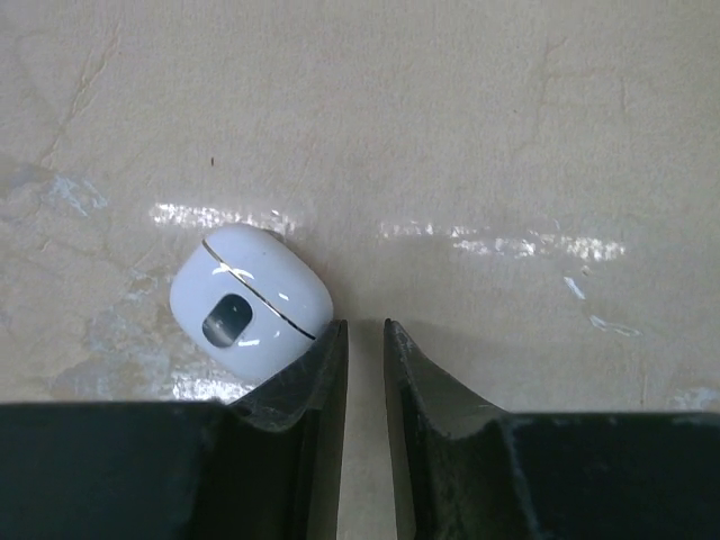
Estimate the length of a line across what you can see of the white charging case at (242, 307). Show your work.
Physical size ≈ 4.3 cm
Edge pixels: (205, 351), (291, 253)
Size in the image = √((291 − 205)² + (351 − 253)²) = 130 px
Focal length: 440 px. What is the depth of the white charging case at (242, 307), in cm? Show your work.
Depth = focal length × physical size ÷ size in the image = 440 × 4.3 ÷ 130 = 14.6 cm
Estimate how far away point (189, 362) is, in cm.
17.0
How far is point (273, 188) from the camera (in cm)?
16.4
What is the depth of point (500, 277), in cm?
15.7
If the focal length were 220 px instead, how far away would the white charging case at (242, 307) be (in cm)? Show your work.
Depth = focal length × physical size ÷ size in the image = 220 × 4.3 ÷ 130 = 7.3 cm
